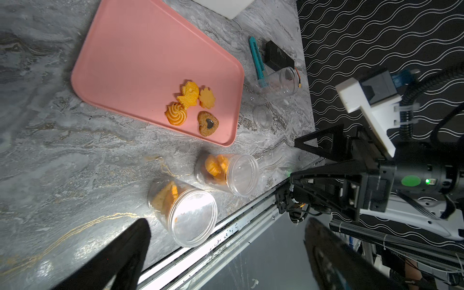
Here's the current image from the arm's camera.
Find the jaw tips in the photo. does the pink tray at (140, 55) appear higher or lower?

higher

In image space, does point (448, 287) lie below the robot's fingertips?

yes

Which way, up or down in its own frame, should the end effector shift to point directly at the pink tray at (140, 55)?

up

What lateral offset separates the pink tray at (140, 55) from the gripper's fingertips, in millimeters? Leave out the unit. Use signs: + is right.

-153

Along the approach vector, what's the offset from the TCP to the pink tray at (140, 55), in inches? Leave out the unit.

9.9

